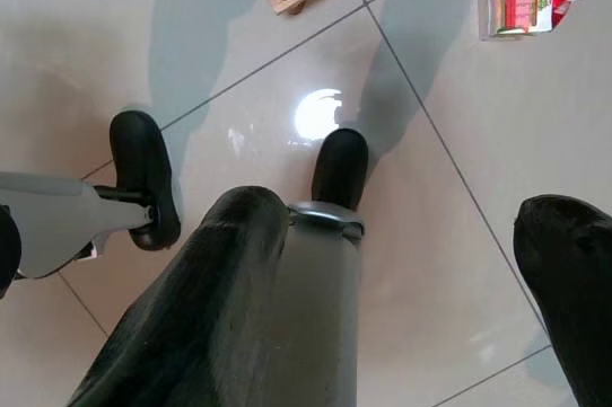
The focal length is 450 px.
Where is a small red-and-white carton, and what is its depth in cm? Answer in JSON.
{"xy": [521, 3], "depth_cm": 52.6}
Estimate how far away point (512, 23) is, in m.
0.530
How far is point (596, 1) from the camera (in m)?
0.587
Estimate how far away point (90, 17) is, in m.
0.589
